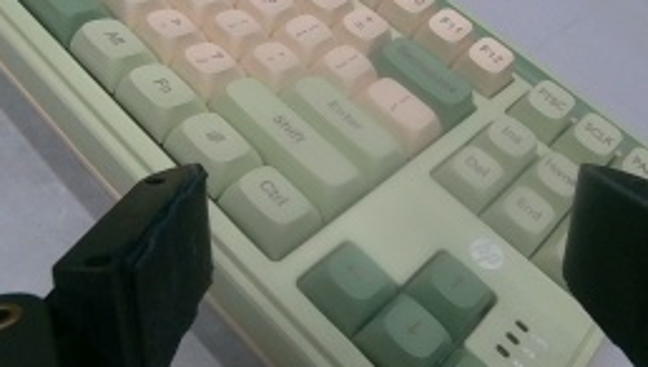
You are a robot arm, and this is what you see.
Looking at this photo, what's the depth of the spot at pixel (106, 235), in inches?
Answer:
2.9 in.
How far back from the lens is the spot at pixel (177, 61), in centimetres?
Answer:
16.7 cm.
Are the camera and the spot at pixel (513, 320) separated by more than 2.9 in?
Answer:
Yes.
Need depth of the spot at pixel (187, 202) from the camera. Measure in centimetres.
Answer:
8.8 cm.
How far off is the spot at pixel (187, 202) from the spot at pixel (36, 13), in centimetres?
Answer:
12.2 cm.
